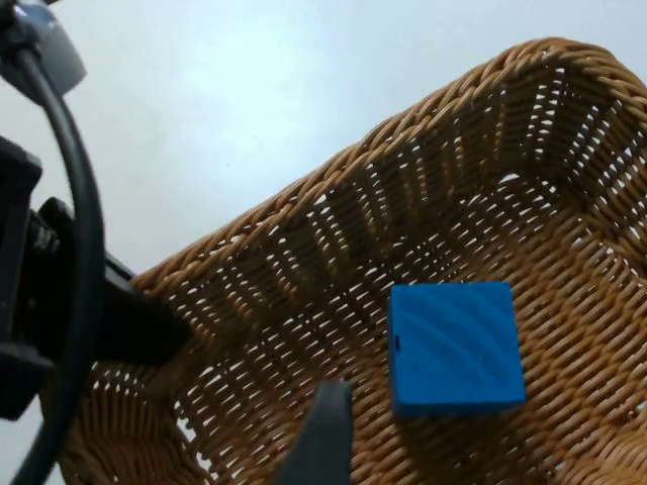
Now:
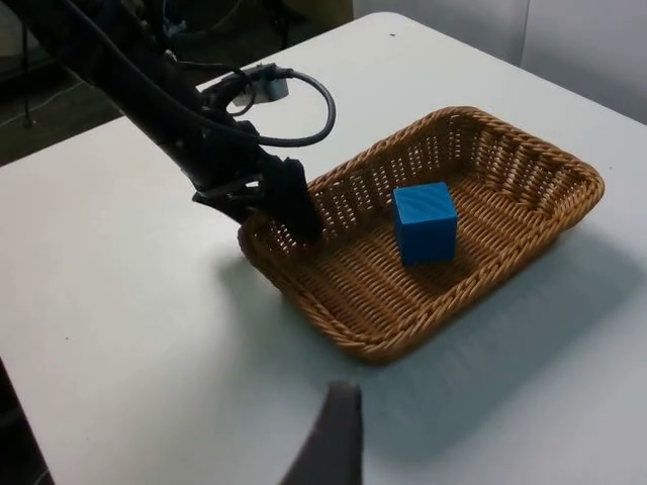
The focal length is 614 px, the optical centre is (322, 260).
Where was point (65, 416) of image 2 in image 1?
out of view
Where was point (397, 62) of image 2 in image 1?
out of view
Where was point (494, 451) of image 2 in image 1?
out of view
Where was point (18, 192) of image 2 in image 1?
out of view
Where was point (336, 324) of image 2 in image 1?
out of view
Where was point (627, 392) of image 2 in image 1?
out of view
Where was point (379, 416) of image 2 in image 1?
out of view
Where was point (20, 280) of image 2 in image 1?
out of view
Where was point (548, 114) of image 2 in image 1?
out of view
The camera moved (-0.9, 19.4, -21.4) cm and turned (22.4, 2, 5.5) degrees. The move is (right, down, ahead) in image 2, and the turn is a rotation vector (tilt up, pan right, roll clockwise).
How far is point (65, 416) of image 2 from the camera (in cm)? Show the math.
Match in image 1: out of view, so can't triangulate
Estimated depth ≈ 49.9 cm
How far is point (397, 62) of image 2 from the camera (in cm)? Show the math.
Match in image 1: out of view, so can't triangulate
Estimated depth ≈ 87.4 cm
